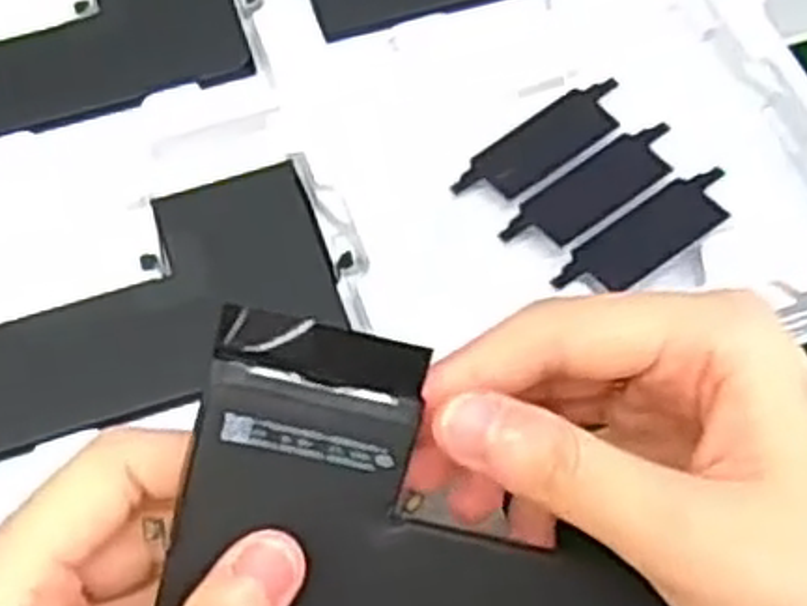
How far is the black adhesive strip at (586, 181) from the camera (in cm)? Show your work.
Edges: (501, 239), (667, 126)
Real size ≈ 5.6 cm
Size in the image = √((667 − 501)² + (239 − 126)²) = 201 px
Focal length ≈ 1160 px
Depth = focal length × real size ÷ size in the image = 1160 × 5.6 ÷ 201 = 32.3 cm
